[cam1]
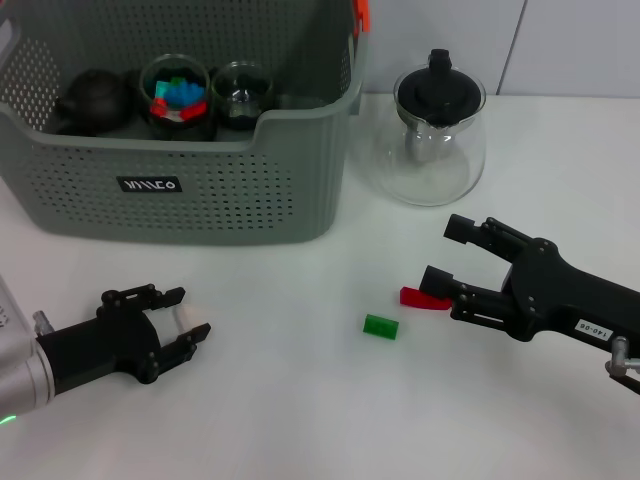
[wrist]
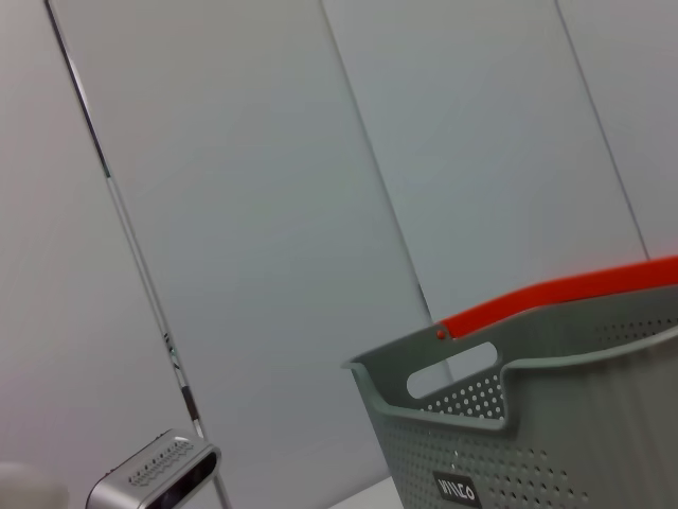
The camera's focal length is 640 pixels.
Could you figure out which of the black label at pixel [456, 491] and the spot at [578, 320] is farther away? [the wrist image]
the spot at [578, 320]
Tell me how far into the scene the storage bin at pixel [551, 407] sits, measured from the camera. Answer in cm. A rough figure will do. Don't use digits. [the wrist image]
thirty-four centimetres
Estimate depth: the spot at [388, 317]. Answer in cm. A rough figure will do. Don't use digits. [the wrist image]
ninety-two centimetres
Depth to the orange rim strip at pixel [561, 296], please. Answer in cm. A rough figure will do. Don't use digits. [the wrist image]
sixty-seven centimetres
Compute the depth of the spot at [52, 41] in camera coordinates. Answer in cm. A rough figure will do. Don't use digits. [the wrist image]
eighty-two centimetres
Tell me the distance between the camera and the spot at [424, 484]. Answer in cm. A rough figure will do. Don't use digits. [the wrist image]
fifty-one centimetres
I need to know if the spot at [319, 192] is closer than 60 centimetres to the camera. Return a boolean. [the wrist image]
false
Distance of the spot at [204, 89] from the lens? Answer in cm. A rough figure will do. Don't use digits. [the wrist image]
eighty-eight centimetres
